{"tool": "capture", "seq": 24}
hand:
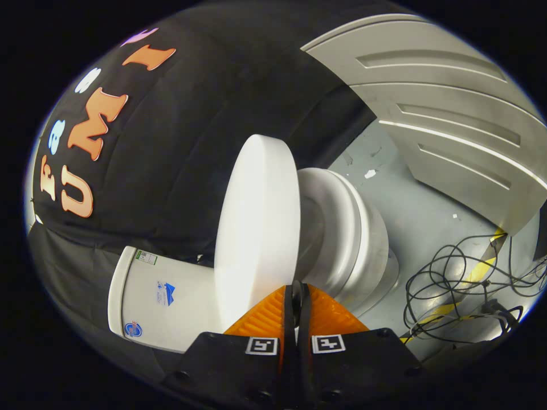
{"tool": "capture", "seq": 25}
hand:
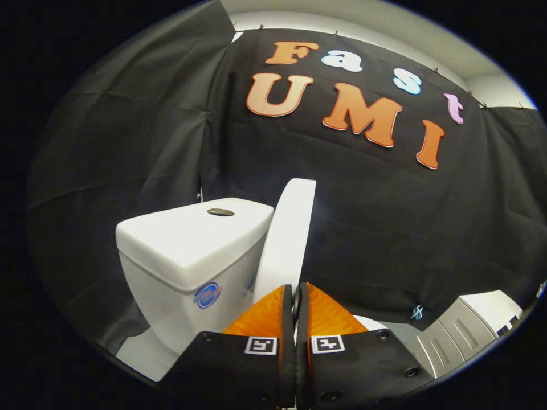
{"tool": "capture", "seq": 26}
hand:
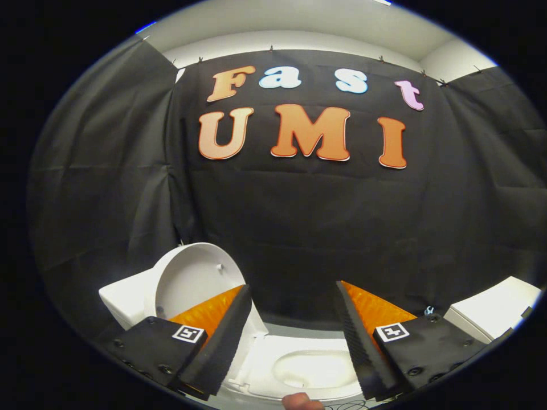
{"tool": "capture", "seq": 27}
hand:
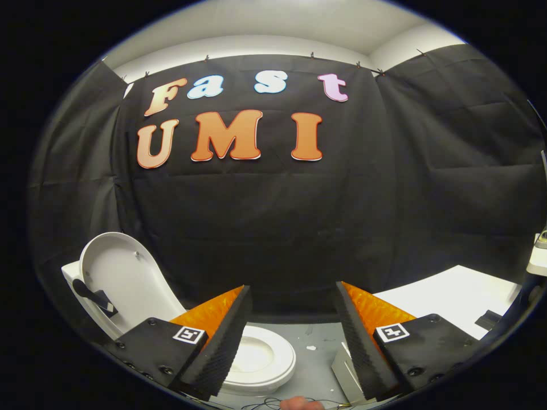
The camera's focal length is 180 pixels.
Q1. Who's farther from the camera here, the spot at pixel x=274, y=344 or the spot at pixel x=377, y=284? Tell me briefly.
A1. Farther: the spot at pixel x=377, y=284

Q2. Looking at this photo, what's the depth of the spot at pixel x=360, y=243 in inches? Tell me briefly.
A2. It's about 41.7in away.

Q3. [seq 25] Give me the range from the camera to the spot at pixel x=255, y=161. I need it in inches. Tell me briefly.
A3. Its depth is about 41.6in.

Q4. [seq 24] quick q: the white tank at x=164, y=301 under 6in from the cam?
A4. No

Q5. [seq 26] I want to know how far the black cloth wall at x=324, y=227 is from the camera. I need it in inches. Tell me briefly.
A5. Maybe 37.8in.

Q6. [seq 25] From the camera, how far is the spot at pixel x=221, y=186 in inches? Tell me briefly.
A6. Depth: 46.2in.

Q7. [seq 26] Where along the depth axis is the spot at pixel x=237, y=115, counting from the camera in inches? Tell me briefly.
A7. About 38.7in from the camera.

